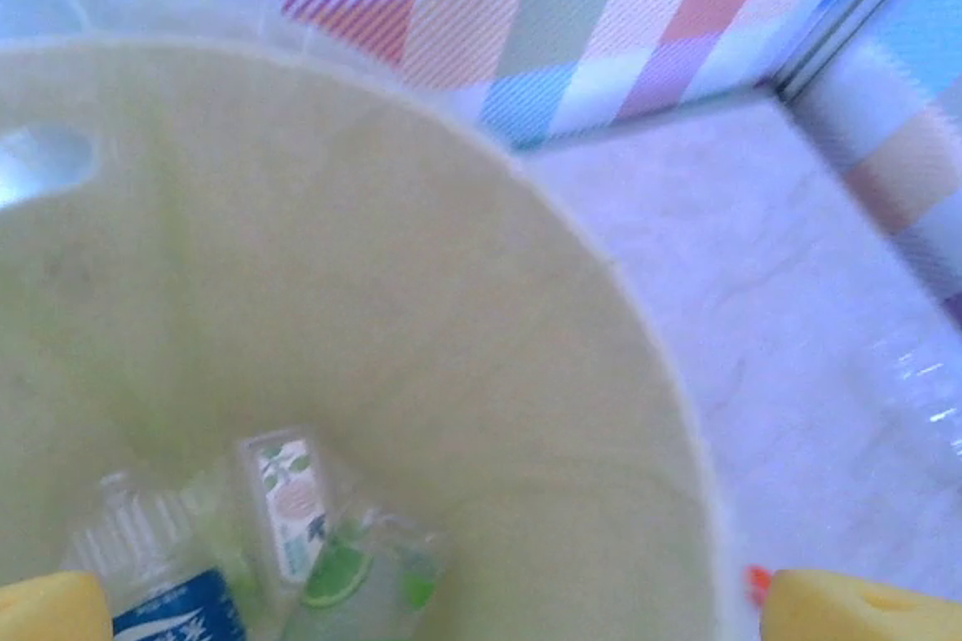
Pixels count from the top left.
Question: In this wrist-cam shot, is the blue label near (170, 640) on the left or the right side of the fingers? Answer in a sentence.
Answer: In this image, the blue label near (170, 640) sits on the gripper's left.

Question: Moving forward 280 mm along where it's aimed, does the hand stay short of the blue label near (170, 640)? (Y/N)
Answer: N.

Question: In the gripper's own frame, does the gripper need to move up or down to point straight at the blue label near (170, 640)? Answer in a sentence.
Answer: In the tool frame, the vertical direction toward the blue label near (170, 640) is down.

